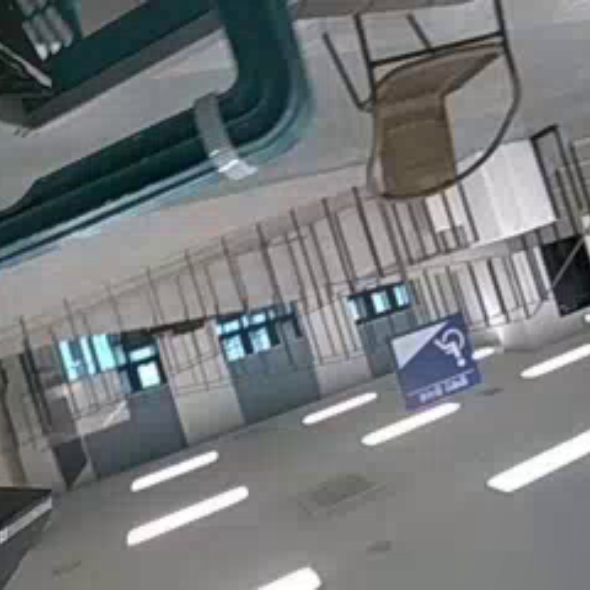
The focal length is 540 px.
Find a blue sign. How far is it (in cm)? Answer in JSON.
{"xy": [438, 372], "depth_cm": 379.6}
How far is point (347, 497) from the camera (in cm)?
414.3
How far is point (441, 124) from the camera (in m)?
2.06
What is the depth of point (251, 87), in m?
0.10
